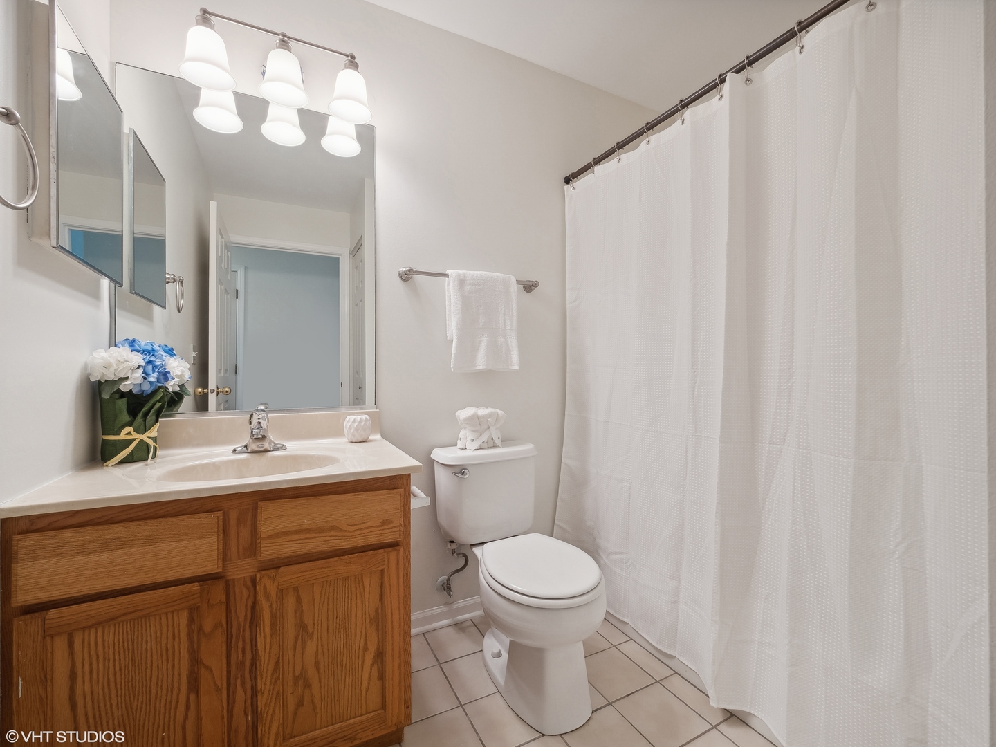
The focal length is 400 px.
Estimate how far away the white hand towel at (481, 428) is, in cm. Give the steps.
Opposite edges: (456, 416), (506, 416)
Real size ≈ 20.4 cm
Apparent size = 506 − 456 = 50 px
Depth = focal length × real size ÷ apparent size = 400 × 20.4 ÷ 50 = 163.2 cm
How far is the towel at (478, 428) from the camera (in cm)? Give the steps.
Opposite edges: (455, 415), (506, 415)
Real size ≈ 20.4 cm
Apparent size = 506 − 455 = 51 px
Depth = focal length × real size ÷ apparent size = 400 × 20.4 ÷ 51 = 160.0 cm
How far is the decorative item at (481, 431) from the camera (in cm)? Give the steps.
Opposite edges: (456, 416), (506, 416)
Real size ≈ 20.3 cm
Apparent size = 506 − 456 = 50 px
Depth = focal length × real size ÷ apparent size = 400 × 20.3 ÷ 50 = 162.4 cm
